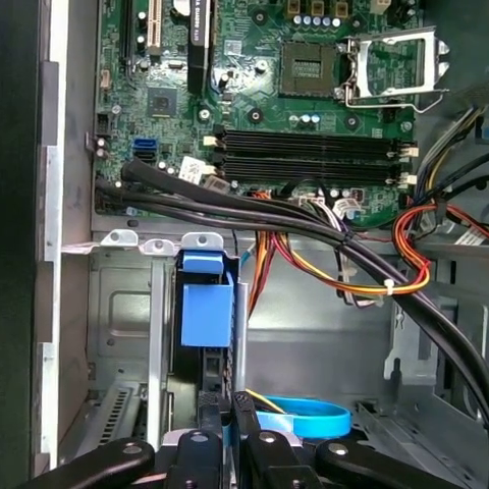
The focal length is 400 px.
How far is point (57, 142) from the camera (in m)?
0.15
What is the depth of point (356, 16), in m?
0.31
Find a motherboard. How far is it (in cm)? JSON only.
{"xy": [220, 92], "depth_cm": 30.3}
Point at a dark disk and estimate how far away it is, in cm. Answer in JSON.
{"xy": [255, 116], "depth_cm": 30.6}
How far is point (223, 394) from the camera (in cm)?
17.7
